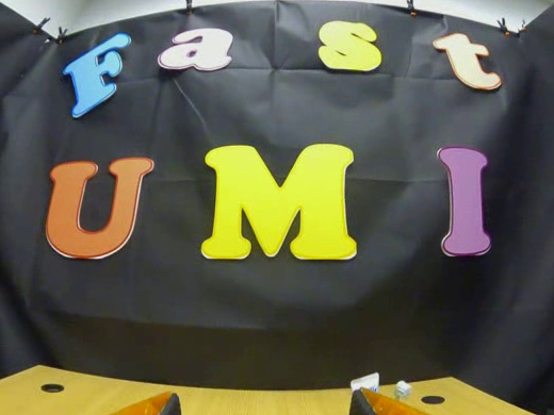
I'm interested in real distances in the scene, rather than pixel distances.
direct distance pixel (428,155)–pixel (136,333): 0.60 m
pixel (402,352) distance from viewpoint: 0.49 m
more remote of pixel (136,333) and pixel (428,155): pixel (428,155)
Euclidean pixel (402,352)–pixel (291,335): 0.20 m
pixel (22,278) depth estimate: 0.48 m
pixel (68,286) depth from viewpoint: 0.49 m
